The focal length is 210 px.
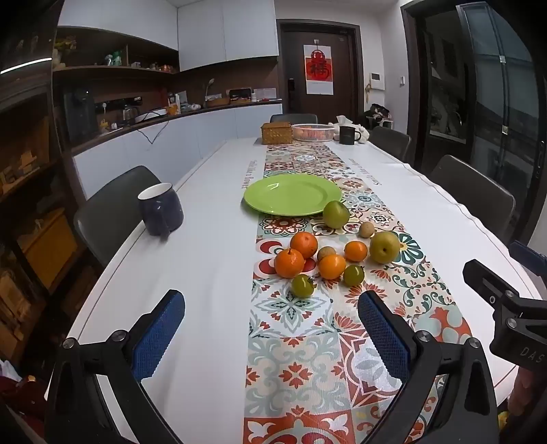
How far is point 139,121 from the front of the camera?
111.3cm

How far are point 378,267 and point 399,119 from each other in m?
2.195

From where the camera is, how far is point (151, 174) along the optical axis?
1.933 ft

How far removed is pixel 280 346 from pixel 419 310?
7.20 inches

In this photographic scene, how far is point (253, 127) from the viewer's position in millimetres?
1925

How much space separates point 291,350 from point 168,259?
249 millimetres

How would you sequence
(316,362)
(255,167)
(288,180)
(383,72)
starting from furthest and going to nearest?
(383,72)
(255,167)
(288,180)
(316,362)

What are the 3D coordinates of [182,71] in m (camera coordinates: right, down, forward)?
(-0.904, -1.633, 1.526)

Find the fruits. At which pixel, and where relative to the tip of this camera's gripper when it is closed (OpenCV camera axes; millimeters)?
[334, 258], offset (82, 0, 134)

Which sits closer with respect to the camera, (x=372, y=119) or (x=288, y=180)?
(x=288, y=180)

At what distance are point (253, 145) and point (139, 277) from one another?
918 millimetres

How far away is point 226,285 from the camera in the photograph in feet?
0.910

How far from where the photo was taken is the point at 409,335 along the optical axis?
6.4 centimetres

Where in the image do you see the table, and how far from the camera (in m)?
[205, 273], 0.298 m

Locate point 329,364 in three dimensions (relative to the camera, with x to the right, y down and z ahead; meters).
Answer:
(0.059, 0.134, 0.176)

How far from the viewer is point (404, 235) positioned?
1.101 ft

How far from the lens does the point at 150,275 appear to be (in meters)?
0.297

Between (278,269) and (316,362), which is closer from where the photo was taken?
(316,362)

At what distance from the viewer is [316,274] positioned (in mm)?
282
